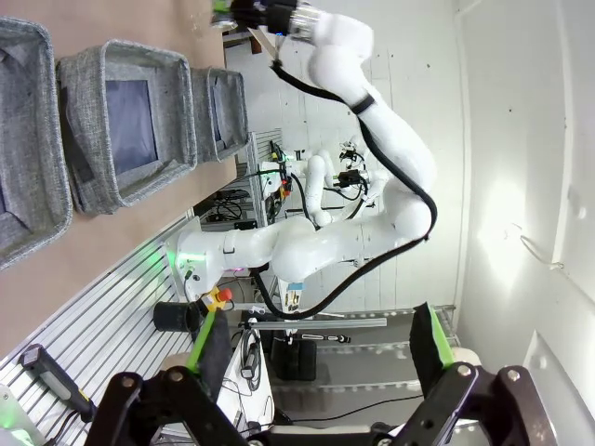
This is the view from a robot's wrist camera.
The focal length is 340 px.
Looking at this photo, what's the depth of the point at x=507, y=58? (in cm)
roughly 210.5 centimetres
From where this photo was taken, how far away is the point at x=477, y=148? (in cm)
roughly 303.4 centimetres
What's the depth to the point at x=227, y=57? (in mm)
roughly 3337 millimetres
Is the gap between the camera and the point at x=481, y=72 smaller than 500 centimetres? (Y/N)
Y
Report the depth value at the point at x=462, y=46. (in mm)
roughly 2932 millimetres
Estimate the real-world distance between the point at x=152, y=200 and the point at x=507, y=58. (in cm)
roughly 277.9 centimetres
